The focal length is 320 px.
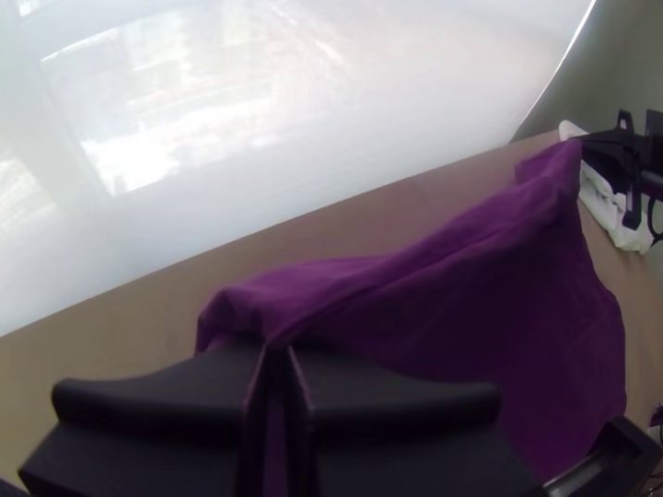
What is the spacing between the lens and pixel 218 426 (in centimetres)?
3.6

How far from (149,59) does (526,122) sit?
3.953 feet

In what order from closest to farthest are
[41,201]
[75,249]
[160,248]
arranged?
[41,201]
[75,249]
[160,248]

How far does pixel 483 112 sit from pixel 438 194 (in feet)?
2.075

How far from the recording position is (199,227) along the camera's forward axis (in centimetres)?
62.3

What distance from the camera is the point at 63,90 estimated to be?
24.1 cm

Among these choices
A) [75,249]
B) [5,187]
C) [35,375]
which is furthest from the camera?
[75,249]

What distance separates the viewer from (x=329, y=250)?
1.008 feet

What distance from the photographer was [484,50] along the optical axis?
566 mm

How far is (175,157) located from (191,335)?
32.7 centimetres

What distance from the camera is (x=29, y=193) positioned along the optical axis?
30.5 centimetres

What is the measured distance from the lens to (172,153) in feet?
1.435

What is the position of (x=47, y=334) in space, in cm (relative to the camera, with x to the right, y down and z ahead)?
(-26.8, 8.4, 20.6)

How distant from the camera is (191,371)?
0.185 ft

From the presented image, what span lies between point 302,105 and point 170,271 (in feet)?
1.219

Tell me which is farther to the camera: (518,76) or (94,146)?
(518,76)

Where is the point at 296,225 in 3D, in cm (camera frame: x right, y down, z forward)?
(-3.5, -2.2, 31.4)

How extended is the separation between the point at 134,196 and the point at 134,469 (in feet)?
1.773

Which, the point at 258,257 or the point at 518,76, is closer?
the point at 258,257

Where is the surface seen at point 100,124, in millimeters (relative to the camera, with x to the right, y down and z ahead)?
(-297, -170, 316)

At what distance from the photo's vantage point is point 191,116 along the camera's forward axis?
40.3 cm

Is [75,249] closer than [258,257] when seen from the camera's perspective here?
No

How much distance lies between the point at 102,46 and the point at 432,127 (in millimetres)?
725
